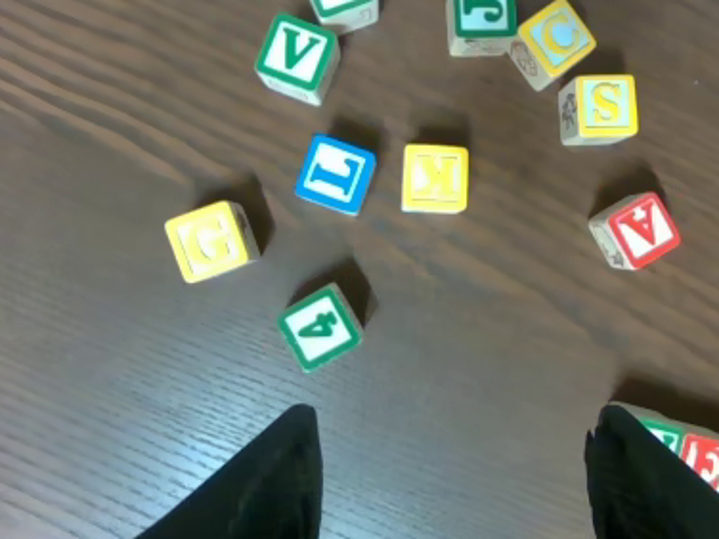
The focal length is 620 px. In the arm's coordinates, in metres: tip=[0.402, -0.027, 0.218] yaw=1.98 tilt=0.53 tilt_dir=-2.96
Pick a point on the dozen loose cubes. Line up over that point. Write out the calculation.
Dozen loose cubes: at (436, 180)
Spot straight below the gripper: (388, 314)
Gap right in the image ≈ 0.021 m
Gap up in the image ≈ 0.065 m
Image right, in the arm's axes = (cos(yaw), sin(yaw)) = (cos(1.98), sin(1.98)) = (-0.398, 0.917)
Image up, in the arm's axes = (-sin(yaw), cos(yaw)) = (-0.917, -0.398)
Move = gap right × image right + gap up × image up = 0.021 × (-0.398, 0.917) + 0.065 × (-0.917, -0.398) = (-0.068, -0.007) m
Goal = tip + move = (0.402, -0.027) + (-0.068, -0.007) = (0.334, -0.034) m
Length of the move = √((-0.068)² + (-0.007)²) = 0.068 m
Lined up before moving (within 0.02 m)? 0.068 ≥ 0.02, so no
